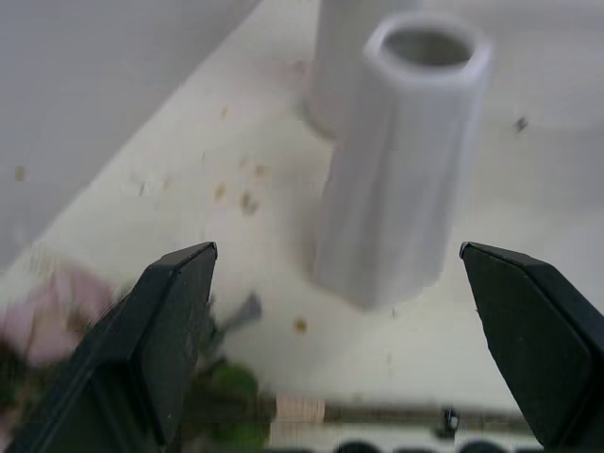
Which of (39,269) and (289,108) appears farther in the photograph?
(289,108)

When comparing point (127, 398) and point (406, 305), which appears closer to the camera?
point (127, 398)

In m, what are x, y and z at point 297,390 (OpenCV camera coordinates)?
(-0.002, 0.089, 0.201)

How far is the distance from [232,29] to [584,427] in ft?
1.35

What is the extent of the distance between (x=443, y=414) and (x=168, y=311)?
0.17 m

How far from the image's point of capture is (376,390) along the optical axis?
20.0cm

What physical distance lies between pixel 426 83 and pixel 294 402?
0.17 meters

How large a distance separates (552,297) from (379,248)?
0.345 ft

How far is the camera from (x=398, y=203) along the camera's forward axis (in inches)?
5.90

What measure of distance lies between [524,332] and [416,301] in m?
0.15

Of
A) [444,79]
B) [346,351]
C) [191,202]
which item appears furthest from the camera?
[191,202]

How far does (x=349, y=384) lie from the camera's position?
202 millimetres

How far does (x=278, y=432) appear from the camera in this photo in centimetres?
19.0

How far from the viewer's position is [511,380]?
81mm

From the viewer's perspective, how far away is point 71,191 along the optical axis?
279mm

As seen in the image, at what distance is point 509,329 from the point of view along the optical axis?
0.08 meters

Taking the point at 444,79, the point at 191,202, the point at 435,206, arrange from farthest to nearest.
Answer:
the point at 191,202 → the point at 435,206 → the point at 444,79

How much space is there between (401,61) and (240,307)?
0.518 ft

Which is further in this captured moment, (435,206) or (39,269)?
(39,269)

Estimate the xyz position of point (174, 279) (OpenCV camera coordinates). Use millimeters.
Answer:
(-26, 10, 75)

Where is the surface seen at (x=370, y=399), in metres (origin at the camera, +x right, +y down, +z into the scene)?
(0.036, 0.092, 0.197)

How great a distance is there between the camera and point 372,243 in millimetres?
172

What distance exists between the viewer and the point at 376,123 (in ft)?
0.43
